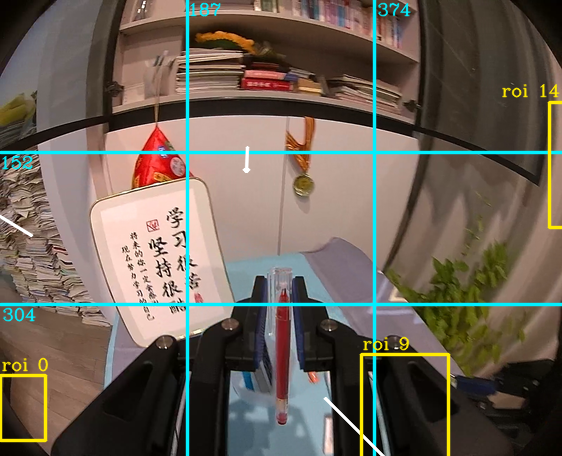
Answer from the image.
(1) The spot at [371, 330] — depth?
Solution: around 33.2 centimetres
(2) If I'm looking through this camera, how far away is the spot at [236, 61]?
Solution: around 45.7 centimetres
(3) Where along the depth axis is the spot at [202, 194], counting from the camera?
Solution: around 30.6 centimetres
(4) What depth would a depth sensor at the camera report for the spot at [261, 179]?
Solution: around 59.3 centimetres
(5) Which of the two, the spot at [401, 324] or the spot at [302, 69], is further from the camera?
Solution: the spot at [302, 69]
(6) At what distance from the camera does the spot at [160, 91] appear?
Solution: around 42.2 centimetres
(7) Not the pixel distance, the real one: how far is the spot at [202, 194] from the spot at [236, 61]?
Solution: around 44.3 centimetres
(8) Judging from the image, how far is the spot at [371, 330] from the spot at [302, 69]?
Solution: around 85.6 centimetres
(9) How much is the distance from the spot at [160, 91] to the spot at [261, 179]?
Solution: around 39.2 centimetres
